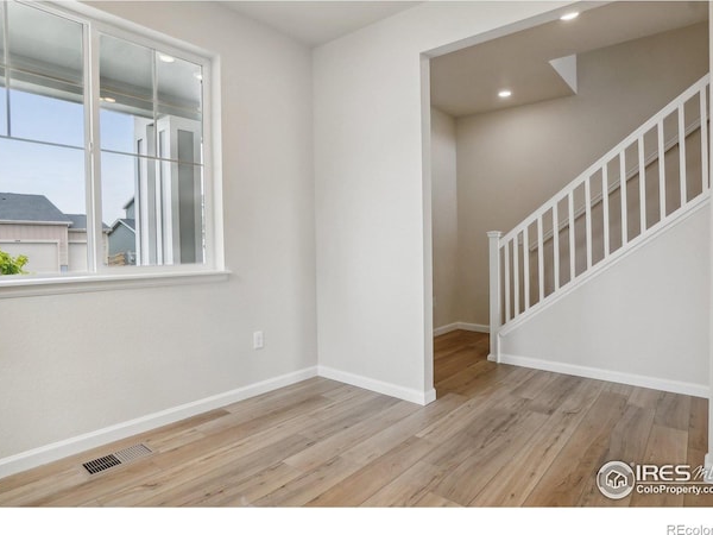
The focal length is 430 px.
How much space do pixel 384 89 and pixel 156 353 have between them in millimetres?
2291

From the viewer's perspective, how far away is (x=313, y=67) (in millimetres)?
3480

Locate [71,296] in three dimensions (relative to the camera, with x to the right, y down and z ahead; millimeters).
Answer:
(-1480, 151, 2281)

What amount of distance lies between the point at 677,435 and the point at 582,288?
132 cm

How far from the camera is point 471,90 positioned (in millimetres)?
4507

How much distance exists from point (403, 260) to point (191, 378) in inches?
62.4

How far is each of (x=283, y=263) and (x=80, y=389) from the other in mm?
1500

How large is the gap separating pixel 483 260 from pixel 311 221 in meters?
2.68

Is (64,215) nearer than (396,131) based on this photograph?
Yes

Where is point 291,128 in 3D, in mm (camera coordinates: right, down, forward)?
(-493, -1058, 3323)

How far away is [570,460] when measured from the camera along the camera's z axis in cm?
212

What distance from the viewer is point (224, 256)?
292cm

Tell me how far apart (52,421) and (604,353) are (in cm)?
364

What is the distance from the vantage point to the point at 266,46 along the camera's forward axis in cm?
314

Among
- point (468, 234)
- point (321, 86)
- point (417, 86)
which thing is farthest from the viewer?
point (468, 234)

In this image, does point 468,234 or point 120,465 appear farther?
point 468,234

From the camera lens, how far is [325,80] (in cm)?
341

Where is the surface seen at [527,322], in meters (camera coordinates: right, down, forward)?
(1.48, 0.48, 3.74)

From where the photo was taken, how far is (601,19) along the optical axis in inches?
127

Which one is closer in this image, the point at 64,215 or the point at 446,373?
the point at 64,215

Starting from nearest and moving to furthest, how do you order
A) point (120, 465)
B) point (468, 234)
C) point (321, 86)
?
1. point (120, 465)
2. point (321, 86)
3. point (468, 234)

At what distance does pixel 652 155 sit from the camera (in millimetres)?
4028

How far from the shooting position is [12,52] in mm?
2196
